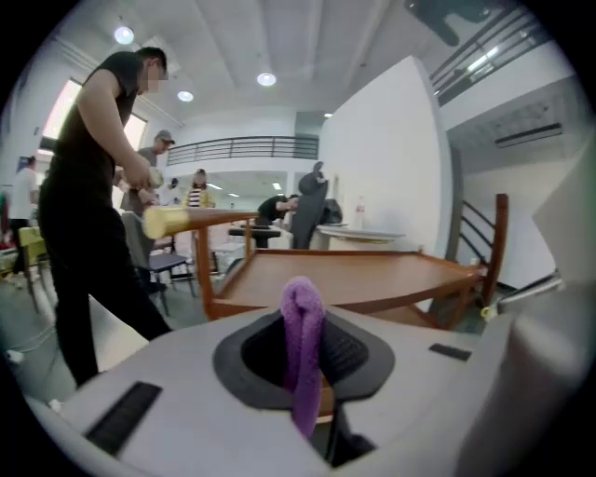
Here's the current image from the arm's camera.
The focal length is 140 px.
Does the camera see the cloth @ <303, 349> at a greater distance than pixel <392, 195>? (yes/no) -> No
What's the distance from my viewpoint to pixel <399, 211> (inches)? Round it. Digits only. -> 31
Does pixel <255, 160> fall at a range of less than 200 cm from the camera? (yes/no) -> No
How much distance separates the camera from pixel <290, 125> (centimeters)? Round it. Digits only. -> 366
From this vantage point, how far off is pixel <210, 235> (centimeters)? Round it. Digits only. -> 126
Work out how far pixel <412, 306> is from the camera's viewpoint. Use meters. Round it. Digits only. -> 0.44
